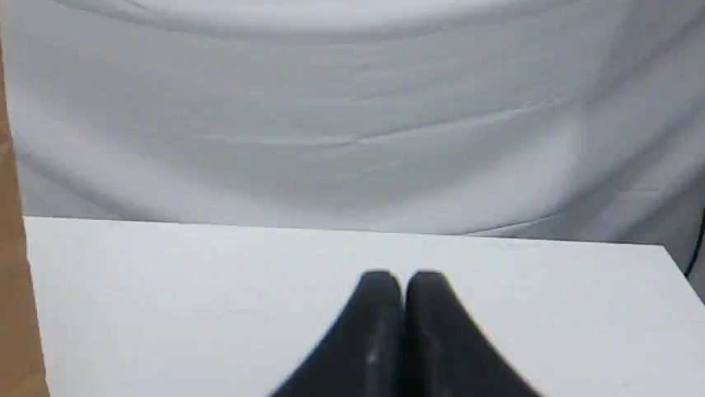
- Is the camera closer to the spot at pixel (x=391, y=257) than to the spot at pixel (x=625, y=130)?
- yes
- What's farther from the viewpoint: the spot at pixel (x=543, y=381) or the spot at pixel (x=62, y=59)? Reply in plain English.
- Out of the spot at pixel (x=543, y=381) and the spot at pixel (x=62, y=59), the one further from the camera is the spot at pixel (x=62, y=59).
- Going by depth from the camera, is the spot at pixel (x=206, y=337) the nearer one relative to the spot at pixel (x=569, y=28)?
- yes
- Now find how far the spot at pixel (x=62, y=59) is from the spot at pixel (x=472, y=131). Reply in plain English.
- The spot at pixel (x=472, y=131) and the spot at pixel (x=62, y=59) sit about 62.9 centimeters from each other.
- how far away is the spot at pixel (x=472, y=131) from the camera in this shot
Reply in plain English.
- From where the picture was taken, the spot at pixel (x=472, y=131) is about 119.6 centimeters away.
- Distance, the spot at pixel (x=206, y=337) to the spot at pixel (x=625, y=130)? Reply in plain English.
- The distance of the spot at pixel (x=206, y=337) from the spot at pixel (x=625, y=130) is about 89.6 centimeters.
